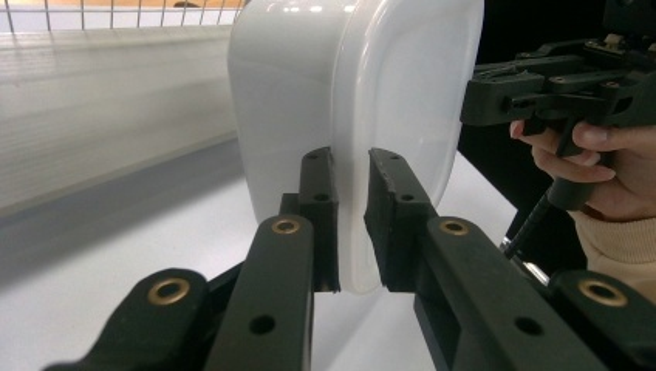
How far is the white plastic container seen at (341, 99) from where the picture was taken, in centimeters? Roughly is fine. It's roughly 11 centimeters from the lens.
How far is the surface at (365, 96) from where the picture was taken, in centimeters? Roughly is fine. It's roughly 11 centimeters from the lens.
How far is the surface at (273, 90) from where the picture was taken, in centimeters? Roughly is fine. It's roughly 13 centimeters from the lens.
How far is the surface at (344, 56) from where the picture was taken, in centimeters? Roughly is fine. It's roughly 10 centimeters from the lens.
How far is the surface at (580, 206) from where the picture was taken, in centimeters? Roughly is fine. It's roughly 25 centimeters from the lens.
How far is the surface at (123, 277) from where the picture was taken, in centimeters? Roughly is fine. It's roughly 23 centimeters from the lens.
